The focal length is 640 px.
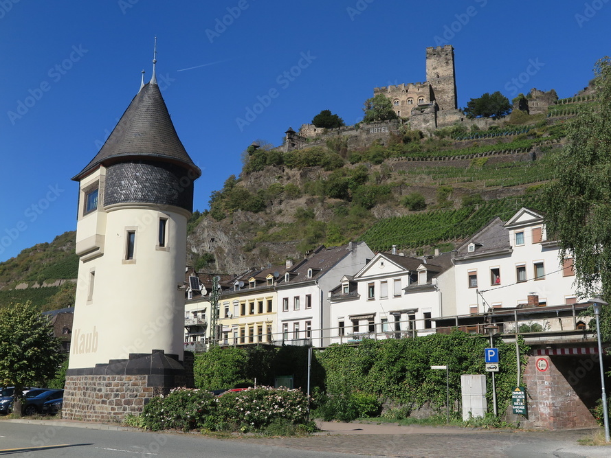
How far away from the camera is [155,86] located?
2883 cm

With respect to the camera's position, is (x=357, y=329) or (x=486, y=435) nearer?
(x=486, y=435)

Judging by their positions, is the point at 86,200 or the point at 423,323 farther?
the point at 423,323

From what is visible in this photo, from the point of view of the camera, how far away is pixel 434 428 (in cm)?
2530

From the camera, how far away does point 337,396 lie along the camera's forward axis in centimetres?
3164

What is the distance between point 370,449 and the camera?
54.2ft

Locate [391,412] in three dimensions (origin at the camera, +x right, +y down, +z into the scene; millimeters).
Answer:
(3963, 8463, 29363)

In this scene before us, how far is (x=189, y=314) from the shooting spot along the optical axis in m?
62.0

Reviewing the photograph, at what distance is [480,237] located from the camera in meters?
43.0

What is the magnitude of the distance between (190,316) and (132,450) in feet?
156

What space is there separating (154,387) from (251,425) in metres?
5.60

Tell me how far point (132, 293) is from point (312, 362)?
1318cm

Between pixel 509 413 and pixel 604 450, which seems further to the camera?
pixel 509 413

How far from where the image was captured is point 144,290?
2553 centimetres

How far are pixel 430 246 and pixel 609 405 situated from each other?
5025 centimetres

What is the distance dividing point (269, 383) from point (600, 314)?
72.0 feet

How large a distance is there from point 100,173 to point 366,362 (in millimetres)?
15288

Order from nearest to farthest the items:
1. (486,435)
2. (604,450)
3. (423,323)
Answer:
(604,450) < (486,435) < (423,323)

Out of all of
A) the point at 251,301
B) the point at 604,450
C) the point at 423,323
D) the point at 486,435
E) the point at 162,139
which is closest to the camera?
the point at 604,450

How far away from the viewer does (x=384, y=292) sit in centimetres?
4504

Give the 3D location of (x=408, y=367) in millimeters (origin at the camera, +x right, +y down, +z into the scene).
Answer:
(4677, 6298, 28868)

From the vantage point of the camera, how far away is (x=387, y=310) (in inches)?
1746

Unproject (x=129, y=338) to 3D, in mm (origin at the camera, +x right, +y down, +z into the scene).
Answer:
(-6836, 4275, 24907)
